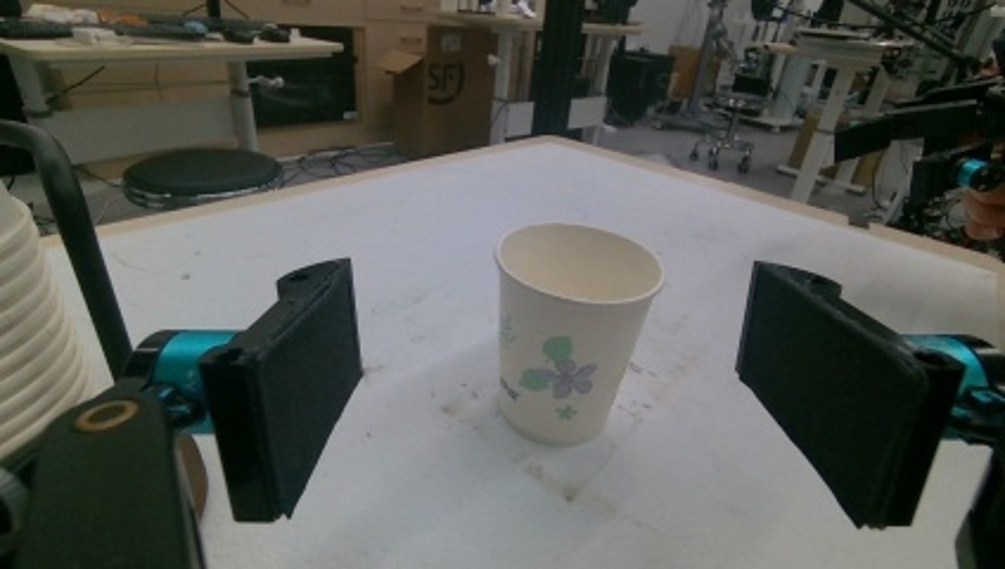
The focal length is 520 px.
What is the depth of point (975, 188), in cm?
34.6
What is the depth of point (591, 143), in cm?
292.9
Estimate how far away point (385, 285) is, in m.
0.340
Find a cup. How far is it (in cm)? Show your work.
Location: (581, 278)
Edges: (579, 226), (579, 442)
Size in the image = 442 − 226 = 216 px
True size ≈ 9.6 cm
Depth = focal length × true size / size in the image = 520 × 9.6 / 216 = 23.1 cm
